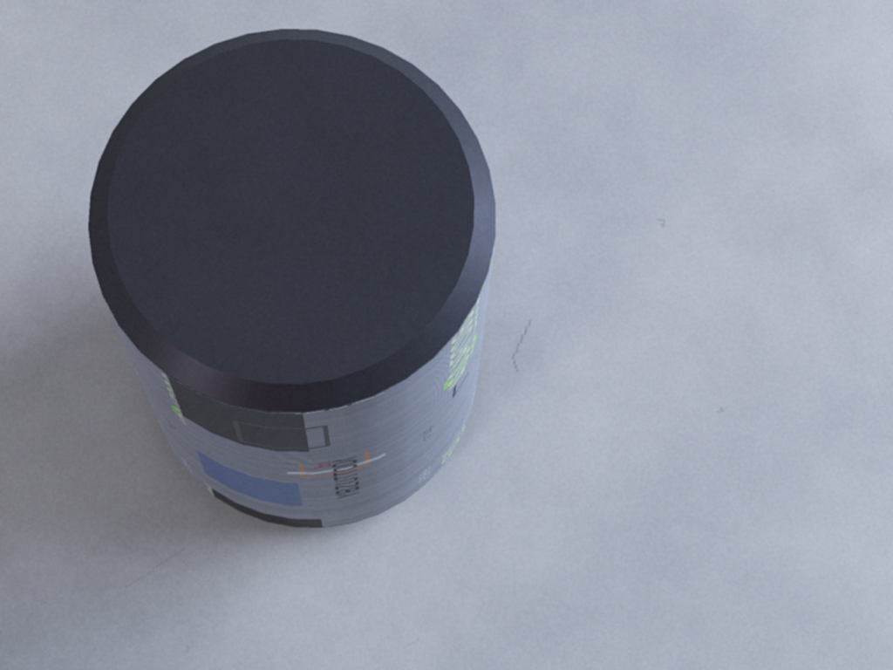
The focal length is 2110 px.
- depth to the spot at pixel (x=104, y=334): 48.7 cm
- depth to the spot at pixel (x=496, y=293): 49.2 cm
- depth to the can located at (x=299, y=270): 37.6 cm
